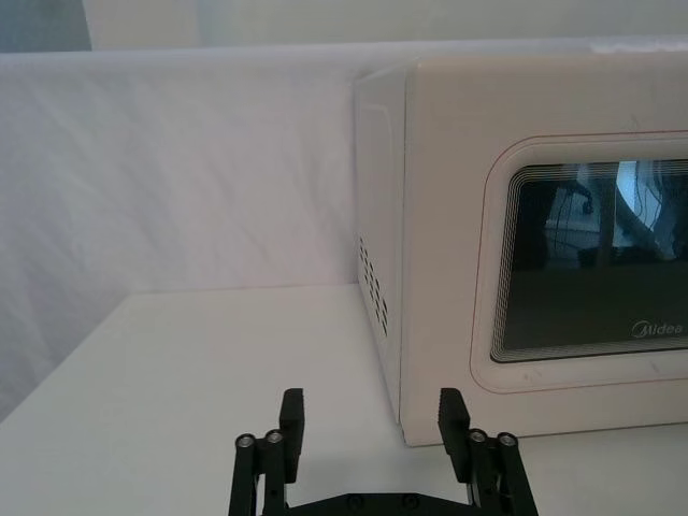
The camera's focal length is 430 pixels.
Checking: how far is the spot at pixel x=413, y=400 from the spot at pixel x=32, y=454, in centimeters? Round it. Around 28 centimeters.
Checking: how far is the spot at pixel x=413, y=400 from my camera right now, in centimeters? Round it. About 27 centimeters from the camera.
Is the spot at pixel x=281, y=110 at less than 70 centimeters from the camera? yes
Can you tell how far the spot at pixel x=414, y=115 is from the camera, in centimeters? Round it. The depth is 20 centimeters.
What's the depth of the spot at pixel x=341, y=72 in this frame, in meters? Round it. About 0.48 meters from the camera.
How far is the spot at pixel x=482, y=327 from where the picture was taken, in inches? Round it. Maybe 10 inches.
